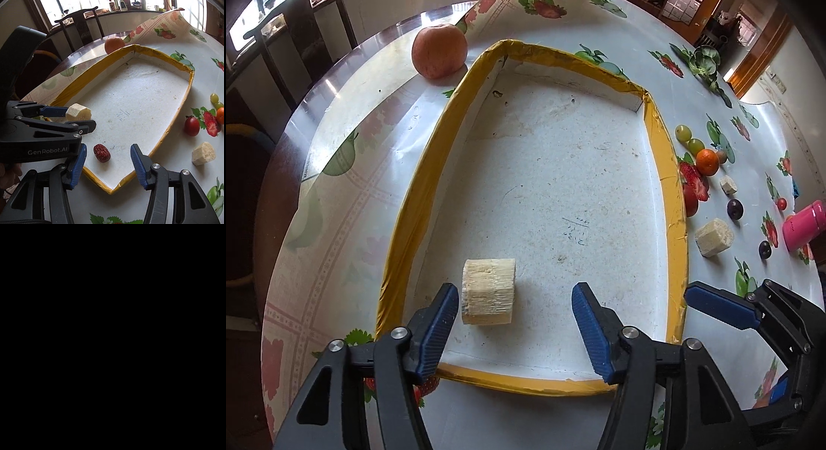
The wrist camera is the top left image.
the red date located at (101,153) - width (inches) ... 0.8
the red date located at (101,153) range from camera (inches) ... 5.7
